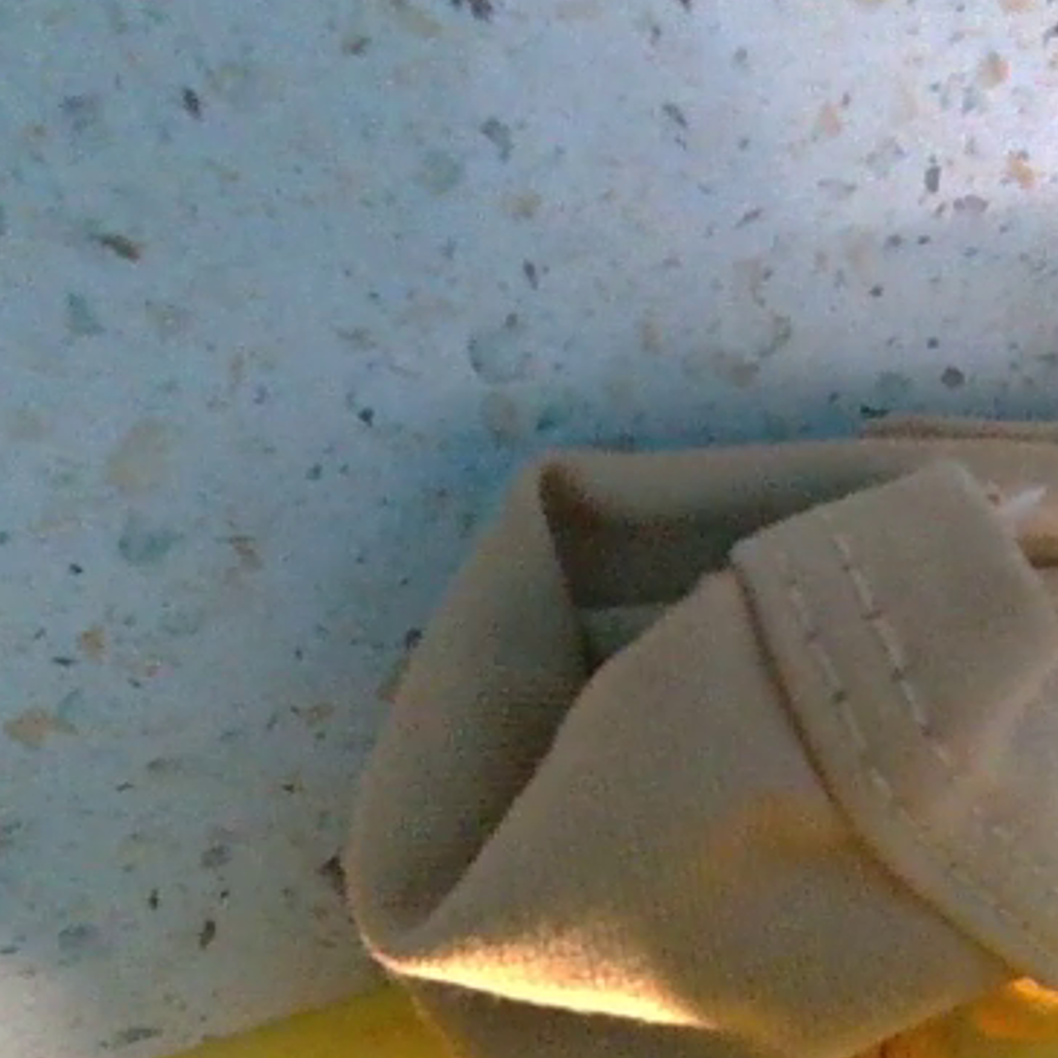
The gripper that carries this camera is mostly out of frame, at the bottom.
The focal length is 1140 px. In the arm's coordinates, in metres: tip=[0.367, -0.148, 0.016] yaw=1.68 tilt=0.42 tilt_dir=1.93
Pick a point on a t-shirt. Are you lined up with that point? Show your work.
T-shirt: at (719, 873)
Where the gripper would land: (701, 1021)
Error right in the image ≈ -0.009 m
Error up in the image ≈ 0.032 m
Image right, in the arm's axes = (cos(yaw), sin(yaw)) = (cos(1.68), sin(1.68)) = (-0.109, 0.994)
Image up, in the arm's axes = (-sin(yaw), cos(yaw)) = (-0.994, -0.109)
Move = error right × image right + error up × image up = -0.009 × (-0.109, 0.994) + 0.032 × (-0.994, -0.109) = (-0.031, -0.012) m
Target = tip + move = (0.367, -0.148) + (-0.031, -0.012) = (0.336, -0.160) m
Distance to move = √((-0.031)² + (-0.012)²) = 0.033 m
Lined up (within 0.02 m)? 0.033 ≥ 0.02, so no
